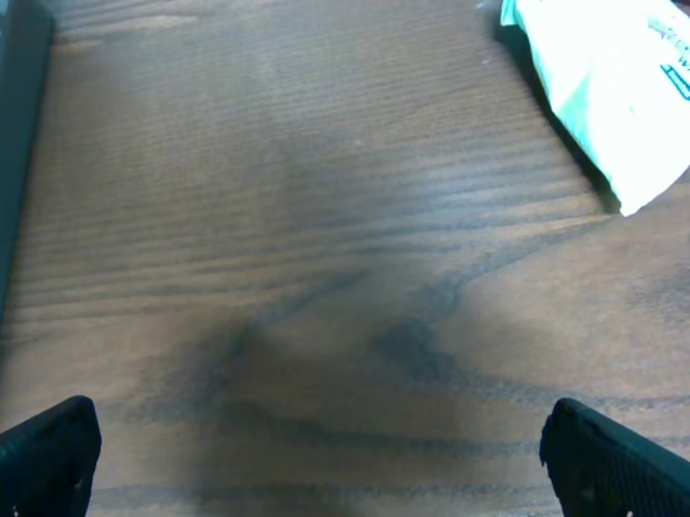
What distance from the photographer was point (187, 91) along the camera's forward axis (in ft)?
0.82

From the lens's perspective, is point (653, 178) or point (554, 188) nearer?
point (653, 178)

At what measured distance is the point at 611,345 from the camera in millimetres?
181

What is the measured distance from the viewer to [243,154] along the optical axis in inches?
9.09

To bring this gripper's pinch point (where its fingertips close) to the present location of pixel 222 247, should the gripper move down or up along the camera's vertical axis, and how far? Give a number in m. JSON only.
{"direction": "up", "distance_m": 0.039}

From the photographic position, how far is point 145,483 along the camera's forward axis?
0.576 feet

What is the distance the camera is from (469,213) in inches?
8.17

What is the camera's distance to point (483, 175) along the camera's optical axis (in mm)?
214

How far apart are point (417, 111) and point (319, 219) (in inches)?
2.91

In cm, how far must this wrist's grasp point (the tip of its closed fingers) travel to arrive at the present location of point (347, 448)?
8.9

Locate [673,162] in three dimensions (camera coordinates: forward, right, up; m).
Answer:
(0.170, 0.115, 0.034)

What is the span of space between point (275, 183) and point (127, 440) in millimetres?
129

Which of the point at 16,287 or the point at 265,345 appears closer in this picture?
the point at 265,345

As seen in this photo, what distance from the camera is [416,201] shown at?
21.2 cm

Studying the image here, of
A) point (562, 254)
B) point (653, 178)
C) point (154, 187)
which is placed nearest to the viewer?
point (653, 178)

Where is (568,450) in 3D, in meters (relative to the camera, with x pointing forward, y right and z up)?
(0.085, 0.040, -0.034)

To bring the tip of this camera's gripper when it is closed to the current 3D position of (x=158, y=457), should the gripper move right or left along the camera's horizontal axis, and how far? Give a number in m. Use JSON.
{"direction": "left", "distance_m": 0.067}

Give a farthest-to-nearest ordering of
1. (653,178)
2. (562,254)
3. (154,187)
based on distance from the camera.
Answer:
(154,187) → (562,254) → (653,178)

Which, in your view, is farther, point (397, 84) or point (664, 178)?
point (397, 84)

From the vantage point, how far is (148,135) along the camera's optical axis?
9.50 inches

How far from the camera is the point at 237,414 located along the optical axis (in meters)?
0.18

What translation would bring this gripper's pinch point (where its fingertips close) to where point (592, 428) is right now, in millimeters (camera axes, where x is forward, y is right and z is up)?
(-14, 49, 5)

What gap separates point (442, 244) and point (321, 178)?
6.4 centimetres

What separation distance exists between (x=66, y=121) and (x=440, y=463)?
10.09 inches

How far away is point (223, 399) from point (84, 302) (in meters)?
0.08

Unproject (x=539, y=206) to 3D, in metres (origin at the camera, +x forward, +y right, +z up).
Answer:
(0.206, 0.083, 0.023)

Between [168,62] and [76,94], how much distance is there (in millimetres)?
56
